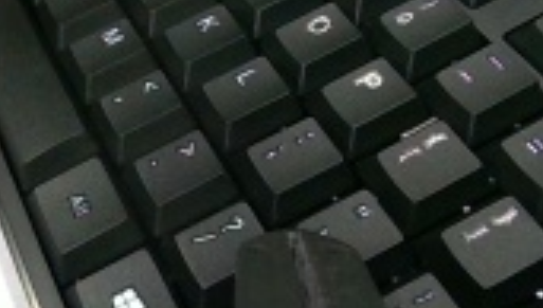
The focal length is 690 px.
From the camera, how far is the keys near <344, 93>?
134 mm.
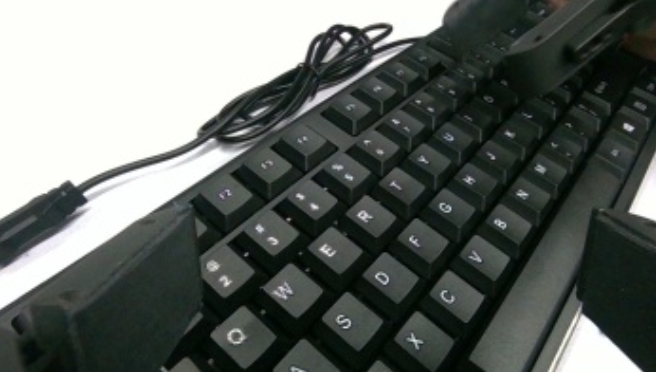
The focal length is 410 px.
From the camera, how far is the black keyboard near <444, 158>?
163 mm.
